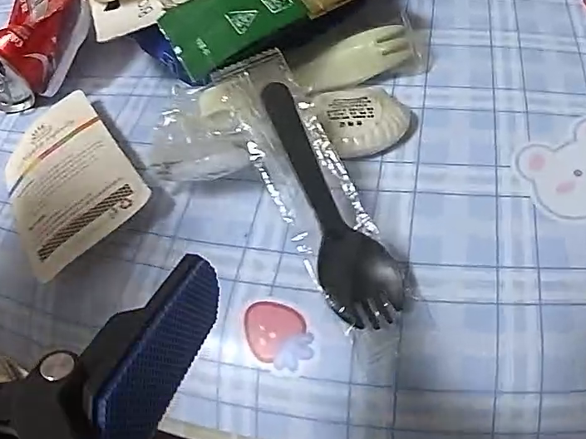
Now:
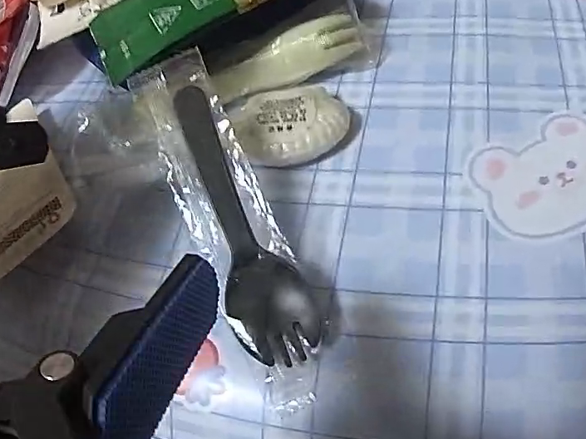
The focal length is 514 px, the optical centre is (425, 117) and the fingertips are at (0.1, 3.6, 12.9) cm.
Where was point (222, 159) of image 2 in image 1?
[310, 149]
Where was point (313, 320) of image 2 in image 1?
[397, 288]
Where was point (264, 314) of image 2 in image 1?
[353, 284]
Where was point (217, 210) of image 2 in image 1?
[308, 194]
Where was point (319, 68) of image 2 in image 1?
[376, 72]
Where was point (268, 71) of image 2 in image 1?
[331, 72]
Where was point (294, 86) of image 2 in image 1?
[355, 86]
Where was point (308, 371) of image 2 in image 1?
[392, 333]
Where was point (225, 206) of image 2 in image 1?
[315, 191]
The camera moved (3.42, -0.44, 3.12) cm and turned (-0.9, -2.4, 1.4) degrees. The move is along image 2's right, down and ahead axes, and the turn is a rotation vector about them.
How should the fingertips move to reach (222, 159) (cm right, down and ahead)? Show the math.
Same point in image 1: (310, 149)
Lens distortion: too large to triangulate
Depth by eye ≈ 17.0 cm
Right of the camera ≈ -7.1 cm
Down from the camera ≈ 1.5 cm
Offset = (right, down, depth) - fingertips = (-7.1, 1.5, 17.0) - (0.1, 3.6, 12.9) = (-7.2, -2.1, 4.1) cm
Between the fingers? no
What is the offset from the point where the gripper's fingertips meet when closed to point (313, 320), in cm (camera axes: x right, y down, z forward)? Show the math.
Same point in image 1: (397, 288)
Lens distortion: significant, but it mostly cancels in the depth
With the camera's turn undone = (397, 288) rotated by (0.9, 2.4, -1.4) degrees = (423, 279)
Disparity in x = 423 - 313 = 110 px
Pixels from centre = 423 - 425 = -2 px
Depth = (focal length × move right - pixels from centre × move ahead) / disparity = (514 × 3.42 - (-2) × 3.12) / 110 = (1757.88 - (-6.24)) / 110 = 1764.12 / 110 = 16.0 cm
Right of the camera ≈ -3.8 cm
Down from the camera ≈ 6.9 cm
Offset = (right, down, depth) - fingertips = (-3.8, 6.9, 16.0) - (0.1, 3.6, 12.9) = (-3.9, 3.3, 3.1) cm
Between the fingers? no
